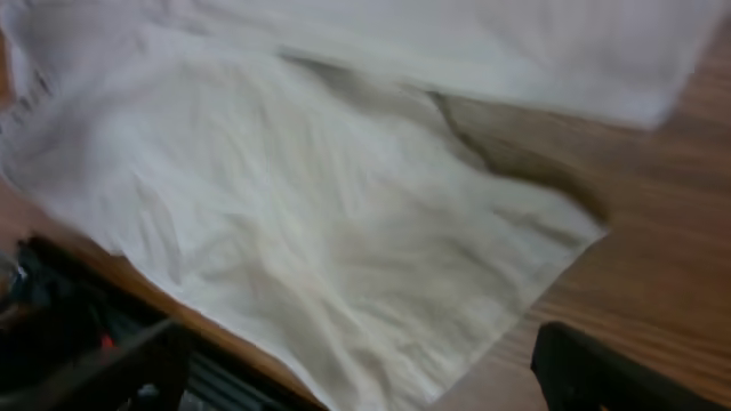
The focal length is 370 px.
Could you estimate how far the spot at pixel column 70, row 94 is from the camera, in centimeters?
roughly 37.1 centimeters

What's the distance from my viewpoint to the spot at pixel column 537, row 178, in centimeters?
roughly 22.2 centimeters

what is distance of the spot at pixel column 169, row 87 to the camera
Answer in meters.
roughly 0.318 meters

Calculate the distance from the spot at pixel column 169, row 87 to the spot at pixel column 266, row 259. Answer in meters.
roughly 0.171 meters

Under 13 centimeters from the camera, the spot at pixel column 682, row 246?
no

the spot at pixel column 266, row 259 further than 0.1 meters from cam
yes

